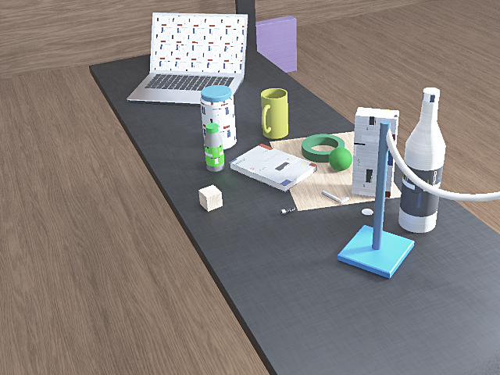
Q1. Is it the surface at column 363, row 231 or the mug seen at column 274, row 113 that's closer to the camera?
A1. surface at column 363, row 231

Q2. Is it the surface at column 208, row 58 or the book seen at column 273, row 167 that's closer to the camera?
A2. book seen at column 273, row 167

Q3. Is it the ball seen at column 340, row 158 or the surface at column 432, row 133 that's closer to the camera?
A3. surface at column 432, row 133

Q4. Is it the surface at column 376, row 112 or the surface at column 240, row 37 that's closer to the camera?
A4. surface at column 376, row 112

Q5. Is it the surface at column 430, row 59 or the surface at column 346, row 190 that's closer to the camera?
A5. surface at column 346, row 190

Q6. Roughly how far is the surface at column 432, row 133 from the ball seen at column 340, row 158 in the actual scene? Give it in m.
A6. 0.32

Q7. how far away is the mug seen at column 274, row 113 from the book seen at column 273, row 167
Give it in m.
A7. 0.19

